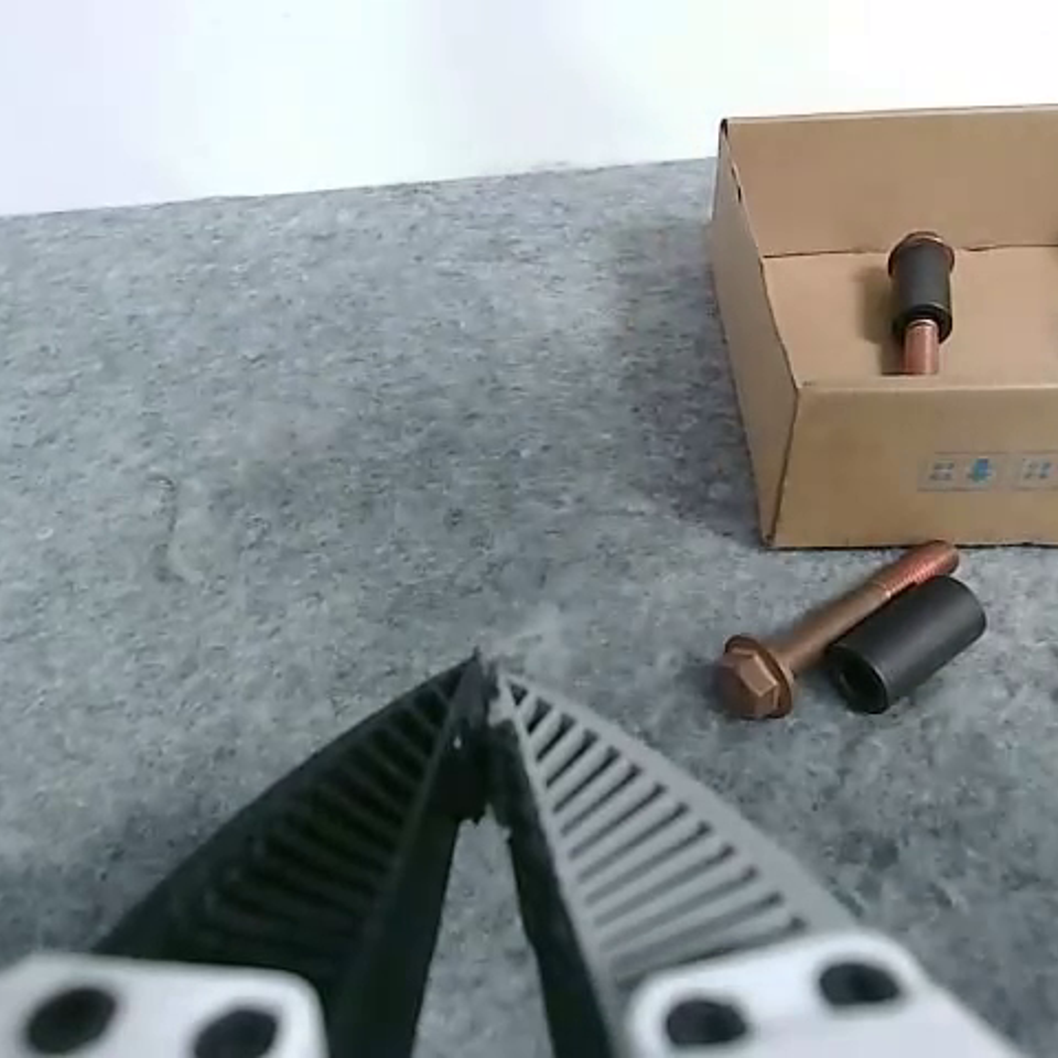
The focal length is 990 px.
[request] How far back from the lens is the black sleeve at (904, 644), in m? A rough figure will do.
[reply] 0.22 m, roughly.
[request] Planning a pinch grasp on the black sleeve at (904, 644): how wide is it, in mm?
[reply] Approximately 17 mm.
